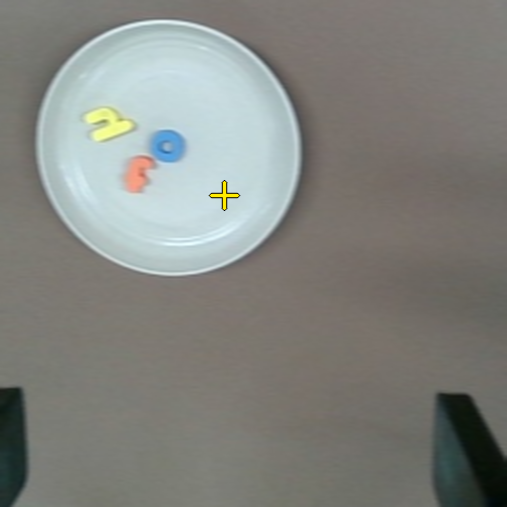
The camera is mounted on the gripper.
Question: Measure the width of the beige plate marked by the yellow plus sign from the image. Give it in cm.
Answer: 20 cm

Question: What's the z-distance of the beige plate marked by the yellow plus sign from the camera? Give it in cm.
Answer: 56 cm

